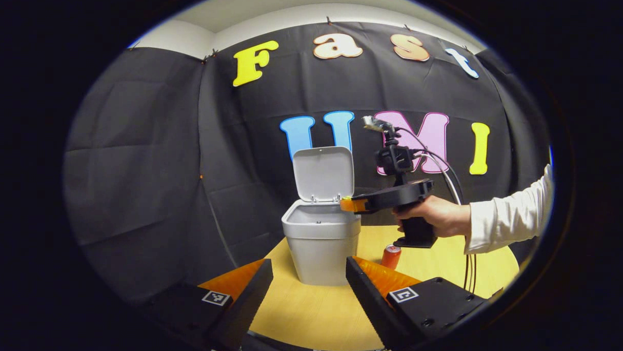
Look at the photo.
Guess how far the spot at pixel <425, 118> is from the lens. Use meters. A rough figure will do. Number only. 0.57
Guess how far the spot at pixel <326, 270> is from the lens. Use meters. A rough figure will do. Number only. 0.43
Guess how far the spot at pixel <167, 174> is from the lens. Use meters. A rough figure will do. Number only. 0.53
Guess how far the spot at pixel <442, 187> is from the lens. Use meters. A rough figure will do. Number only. 0.63
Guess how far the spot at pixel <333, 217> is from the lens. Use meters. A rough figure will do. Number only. 0.61
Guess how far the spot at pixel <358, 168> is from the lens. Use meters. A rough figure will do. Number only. 0.73
